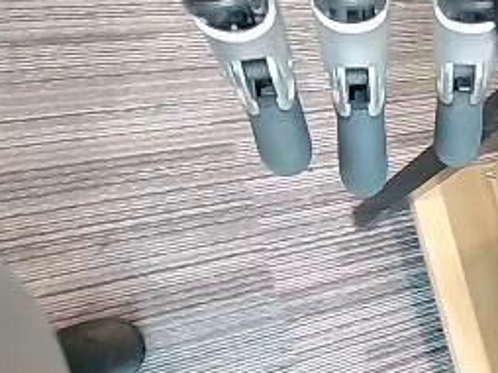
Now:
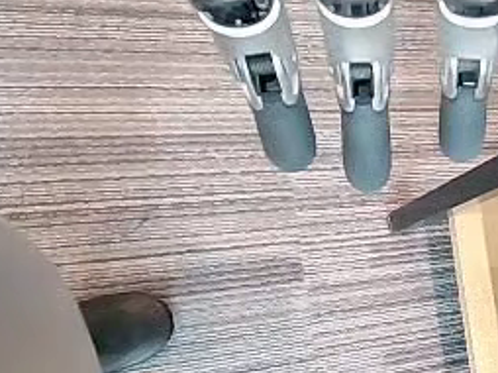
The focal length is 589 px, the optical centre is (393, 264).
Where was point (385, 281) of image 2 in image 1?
[357, 278]
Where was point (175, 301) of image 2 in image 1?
[145, 323]
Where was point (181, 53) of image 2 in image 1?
[121, 75]
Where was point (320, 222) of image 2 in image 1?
[284, 227]
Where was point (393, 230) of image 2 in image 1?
[358, 226]
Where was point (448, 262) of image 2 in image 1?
[416, 251]
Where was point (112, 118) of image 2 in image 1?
[59, 147]
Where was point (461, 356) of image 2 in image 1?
[442, 343]
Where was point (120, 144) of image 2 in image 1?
[70, 172]
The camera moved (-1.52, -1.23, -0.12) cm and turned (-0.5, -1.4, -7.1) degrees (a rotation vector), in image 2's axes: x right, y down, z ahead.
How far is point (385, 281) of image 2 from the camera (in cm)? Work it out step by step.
In image 1: (357, 278)
Lens distortion: small
Corrected for the turn = (357, 278) rotated by (0.5, 1.4, 7.1) degrees = (370, 269)
Disparity in x = 370 - 385 = -15 px
Pixels from centre = 370 - 393 = -23 px
Depth = (focal length · move right - pixels from centre · move ahead) / disparity = (589 · (-1.52) - (-23) · (-0.12)) / (-15) = (-895.28 - 2.76) / (-15) = -898.04 / (-15) = 59.9 cm
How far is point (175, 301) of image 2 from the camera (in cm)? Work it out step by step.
In image 1: (145, 323)
Lens distortion: small
Corrected for the turn = (145, 323) rotated by (0.5, 1.4, 7.1) degrees = (157, 287)
Disparity in x = 157 - 175 = -18 px
Pixels from centre = 157 - 393 = -236 px
Depth = (focal length · move right - pixels from centre · move ahead) / disparity = (589 · (-1.52) - (-236) · (-0.12)) / (-18) = (-895.28 - 28.32) / (-18) = -923.6 / (-18) = 51.3 cm
